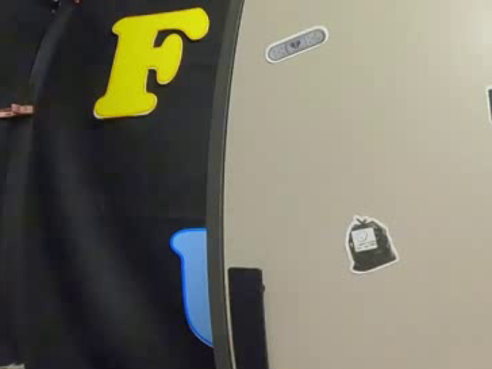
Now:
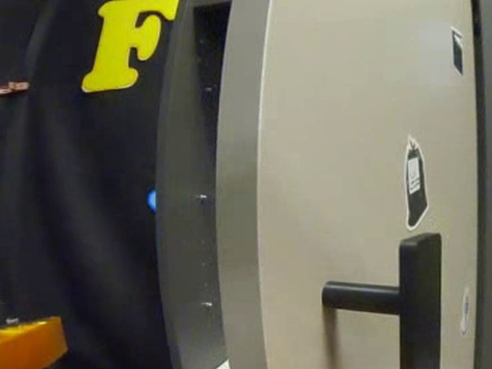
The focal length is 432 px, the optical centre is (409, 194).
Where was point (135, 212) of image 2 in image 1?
[155, 255]
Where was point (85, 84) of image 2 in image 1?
[98, 109]
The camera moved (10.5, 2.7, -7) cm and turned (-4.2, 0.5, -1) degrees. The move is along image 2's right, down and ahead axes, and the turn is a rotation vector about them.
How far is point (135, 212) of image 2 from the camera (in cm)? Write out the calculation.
Match in image 1: (155, 255)
Lens distortion: too large to triangulate
Depth ≈ 84.3 cm
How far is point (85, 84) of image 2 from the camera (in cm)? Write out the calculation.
Match in image 1: (98, 109)
Lens distortion: too large to triangulate
Depth ≈ 82.0 cm
